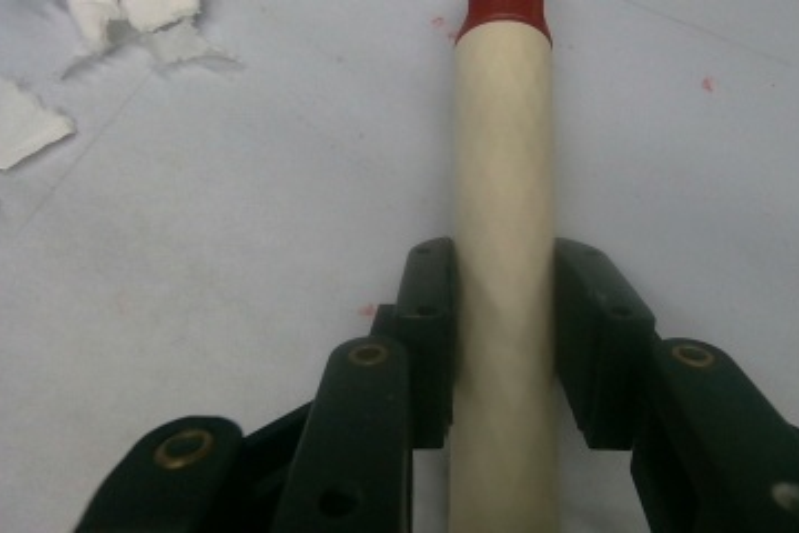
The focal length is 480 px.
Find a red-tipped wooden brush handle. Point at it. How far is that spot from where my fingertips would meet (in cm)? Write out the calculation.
Where the fingertips would meet: at (501, 294), depth ~ 11.2 cm
Red-tipped wooden brush handle: at (502, 167), depth ~ 9.2 cm
Ahead = object depth - fingertip depth = 9.2 - 11.2 = -2.0 cm
Right of the fingertips ~ -0.1 cm
Down from the fingertips ~ -2.5 cm
Total distance = sqrt(ahead**2 + right**2 + down**2) = sqrt((-2.0)**2 + (-0.1)**2 + (-2.5)**2) = 3.2 cm
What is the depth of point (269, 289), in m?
0.112
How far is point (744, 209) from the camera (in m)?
0.120
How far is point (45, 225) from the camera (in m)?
0.115
